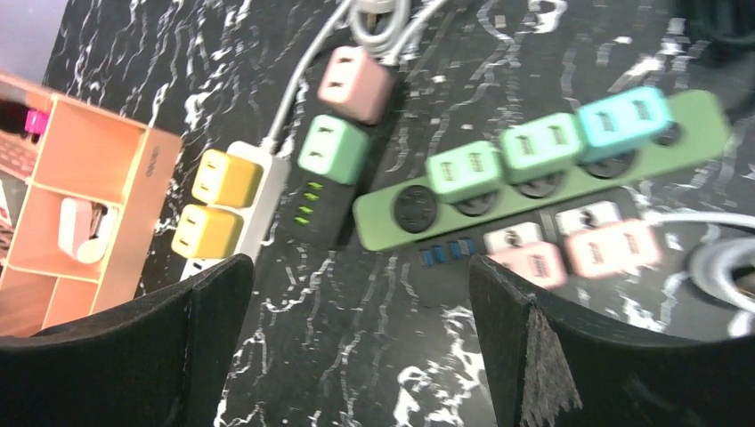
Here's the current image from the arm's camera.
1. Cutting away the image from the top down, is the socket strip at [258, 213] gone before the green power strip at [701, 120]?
no
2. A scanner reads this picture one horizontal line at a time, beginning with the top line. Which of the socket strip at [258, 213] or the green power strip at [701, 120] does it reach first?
the green power strip
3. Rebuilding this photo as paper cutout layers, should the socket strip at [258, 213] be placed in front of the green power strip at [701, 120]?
no
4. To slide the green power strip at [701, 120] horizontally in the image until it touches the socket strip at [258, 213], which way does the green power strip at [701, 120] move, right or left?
left
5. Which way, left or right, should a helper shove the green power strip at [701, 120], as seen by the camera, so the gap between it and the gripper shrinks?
left
